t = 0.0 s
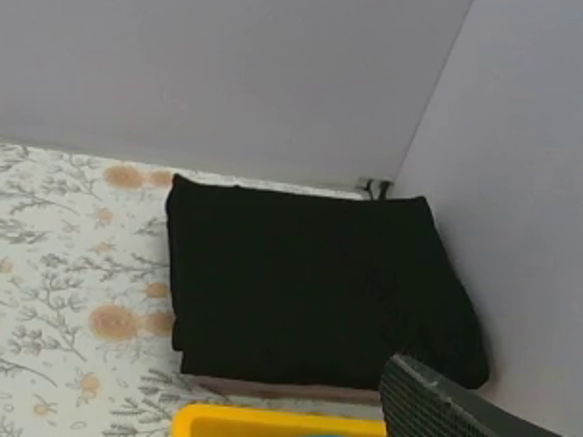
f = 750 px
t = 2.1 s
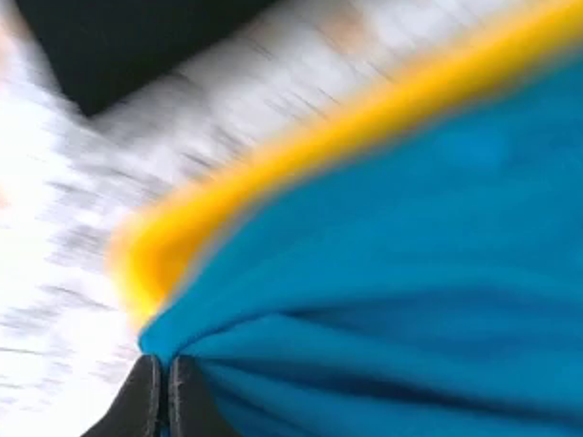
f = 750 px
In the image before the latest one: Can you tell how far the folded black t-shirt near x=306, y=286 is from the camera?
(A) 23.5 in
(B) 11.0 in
A
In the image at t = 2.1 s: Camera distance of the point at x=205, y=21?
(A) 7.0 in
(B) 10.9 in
B
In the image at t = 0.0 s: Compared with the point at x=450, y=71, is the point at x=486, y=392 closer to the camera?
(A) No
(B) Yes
B
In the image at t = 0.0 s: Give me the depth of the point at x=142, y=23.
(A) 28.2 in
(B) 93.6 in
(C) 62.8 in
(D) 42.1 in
A
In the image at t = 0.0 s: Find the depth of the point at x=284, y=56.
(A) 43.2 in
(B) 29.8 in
B
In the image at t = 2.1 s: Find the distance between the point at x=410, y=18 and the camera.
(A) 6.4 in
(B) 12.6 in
B
